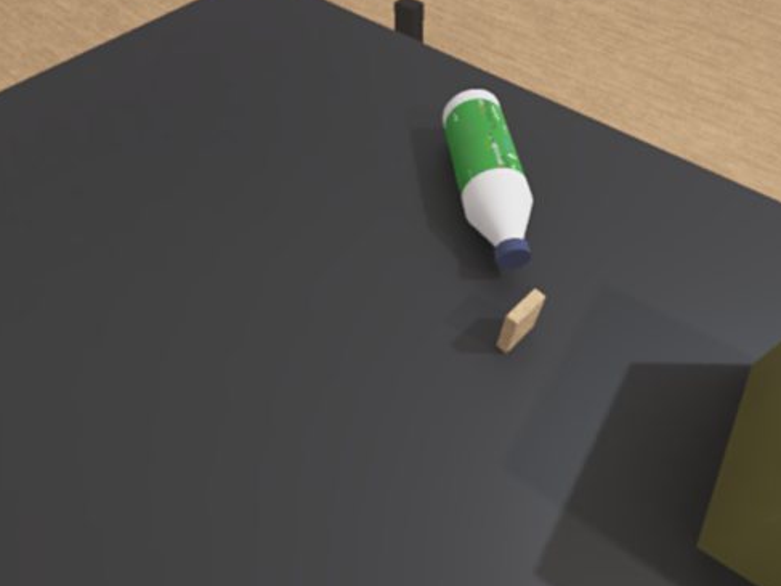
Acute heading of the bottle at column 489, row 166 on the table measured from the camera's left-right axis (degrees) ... 85°
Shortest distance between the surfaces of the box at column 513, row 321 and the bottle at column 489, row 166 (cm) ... 4.3 centimetres
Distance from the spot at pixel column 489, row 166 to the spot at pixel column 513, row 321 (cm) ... 16.0 centimetres
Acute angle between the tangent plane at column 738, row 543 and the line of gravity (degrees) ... 0°
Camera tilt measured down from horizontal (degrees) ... 57°
